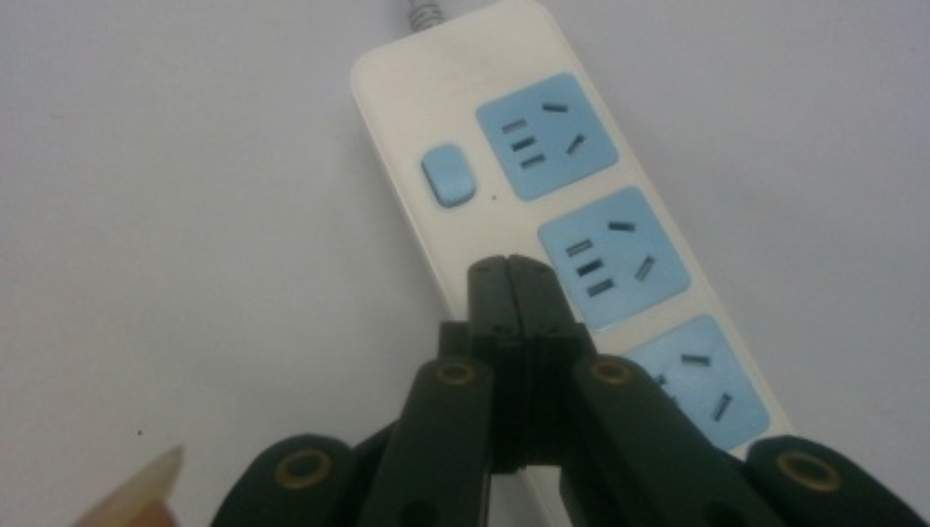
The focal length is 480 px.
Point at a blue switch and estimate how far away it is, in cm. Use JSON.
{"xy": [446, 174], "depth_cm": 14.0}
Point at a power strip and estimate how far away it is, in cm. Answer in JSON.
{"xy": [571, 220], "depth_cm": 13.8}
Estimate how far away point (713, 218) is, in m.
0.17
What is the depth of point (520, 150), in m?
0.14
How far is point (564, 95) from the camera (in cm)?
14.8
